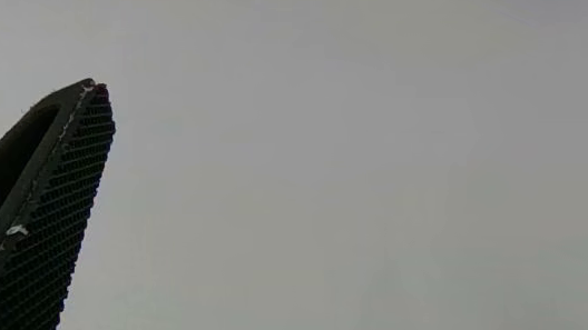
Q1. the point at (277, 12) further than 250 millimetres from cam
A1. Yes.

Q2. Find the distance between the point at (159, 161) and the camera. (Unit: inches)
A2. 13.3 inches.

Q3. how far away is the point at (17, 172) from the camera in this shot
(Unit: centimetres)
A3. 10.4 centimetres.

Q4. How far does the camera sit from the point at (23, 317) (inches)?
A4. 3.6 inches.

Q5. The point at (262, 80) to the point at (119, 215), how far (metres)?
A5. 0.111 metres.

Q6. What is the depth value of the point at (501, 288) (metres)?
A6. 0.270 metres.

